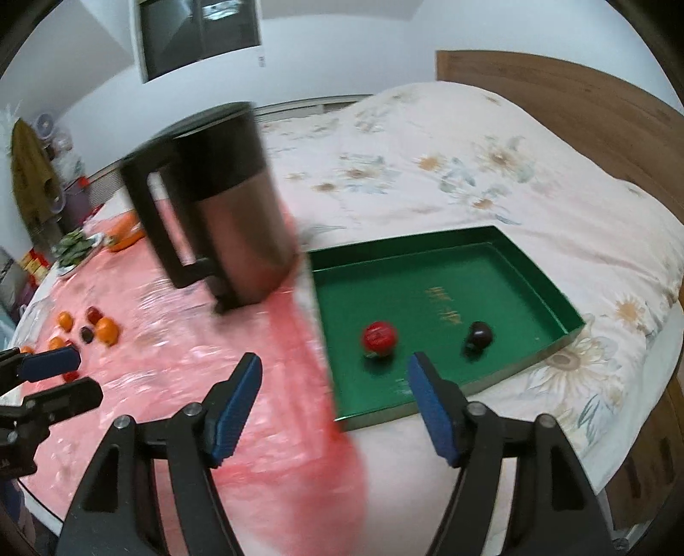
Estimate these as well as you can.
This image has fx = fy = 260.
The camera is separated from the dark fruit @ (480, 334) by 22.6cm.
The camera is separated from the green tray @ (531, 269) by 28.6cm.
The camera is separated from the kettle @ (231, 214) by 25.0cm.
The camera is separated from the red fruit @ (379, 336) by 22.7cm.
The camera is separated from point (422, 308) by 28.8cm.
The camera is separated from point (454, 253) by 35.5cm.
